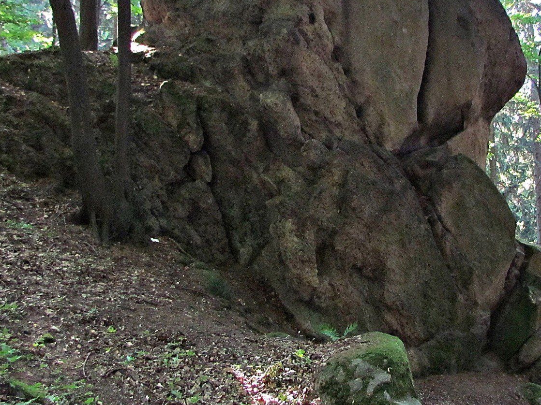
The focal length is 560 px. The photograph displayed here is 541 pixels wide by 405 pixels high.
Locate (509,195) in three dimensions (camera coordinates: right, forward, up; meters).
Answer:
(12.13, 27.12, 0.35)

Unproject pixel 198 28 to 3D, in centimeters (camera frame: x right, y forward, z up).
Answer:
(-135, 1079, 336)

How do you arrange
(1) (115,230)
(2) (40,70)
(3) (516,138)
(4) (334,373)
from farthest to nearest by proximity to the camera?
1. (3) (516,138)
2. (2) (40,70)
3. (1) (115,230)
4. (4) (334,373)

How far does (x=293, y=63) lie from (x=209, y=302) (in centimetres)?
449

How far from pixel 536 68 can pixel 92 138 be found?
21.8 m

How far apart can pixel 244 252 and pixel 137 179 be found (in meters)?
2.06

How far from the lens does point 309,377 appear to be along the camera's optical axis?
18.6 ft

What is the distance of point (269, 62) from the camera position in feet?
32.6

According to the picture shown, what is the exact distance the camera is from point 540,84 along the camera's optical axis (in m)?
18.7

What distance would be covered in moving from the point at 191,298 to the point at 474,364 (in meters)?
4.98

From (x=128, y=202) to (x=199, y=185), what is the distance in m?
1.32

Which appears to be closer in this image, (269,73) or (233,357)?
(233,357)

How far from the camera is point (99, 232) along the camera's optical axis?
27.3 feet

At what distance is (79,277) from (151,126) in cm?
338

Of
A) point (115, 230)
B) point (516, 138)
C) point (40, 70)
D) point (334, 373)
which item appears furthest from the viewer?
point (516, 138)

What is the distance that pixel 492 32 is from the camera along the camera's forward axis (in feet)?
37.5

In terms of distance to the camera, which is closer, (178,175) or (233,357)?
(233,357)

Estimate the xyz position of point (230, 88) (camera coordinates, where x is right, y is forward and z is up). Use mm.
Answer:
(-692, 10052, 2049)

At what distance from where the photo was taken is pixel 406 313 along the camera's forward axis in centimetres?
896

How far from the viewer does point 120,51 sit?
8.29 metres

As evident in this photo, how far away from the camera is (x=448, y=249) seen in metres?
9.53

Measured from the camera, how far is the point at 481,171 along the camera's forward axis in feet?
33.7
